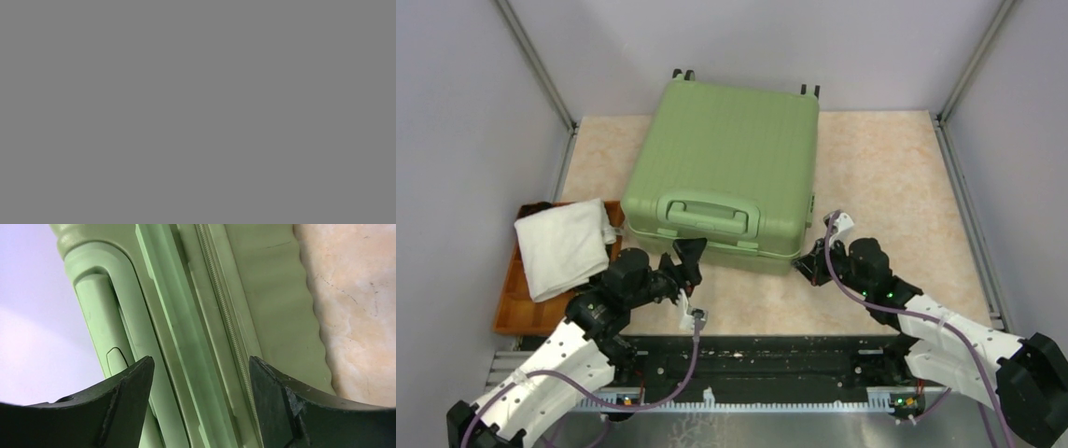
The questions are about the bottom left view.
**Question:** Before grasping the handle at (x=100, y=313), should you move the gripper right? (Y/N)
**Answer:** N

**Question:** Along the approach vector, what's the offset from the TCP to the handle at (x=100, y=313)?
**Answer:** 3.4 cm

